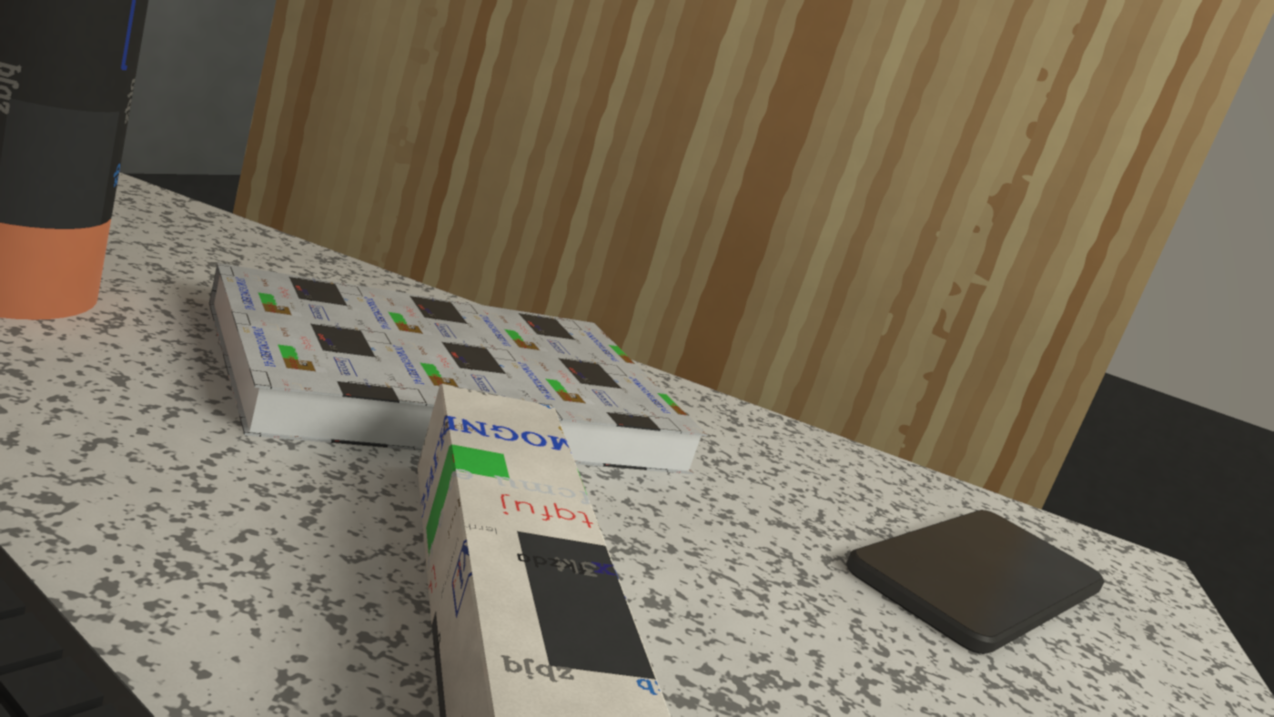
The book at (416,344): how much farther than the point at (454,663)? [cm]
20.9 cm
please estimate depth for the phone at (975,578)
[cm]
48.9 cm
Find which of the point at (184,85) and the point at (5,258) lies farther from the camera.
The point at (184,85)
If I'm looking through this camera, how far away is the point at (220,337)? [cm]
49.9 cm
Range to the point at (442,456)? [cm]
38.8 cm
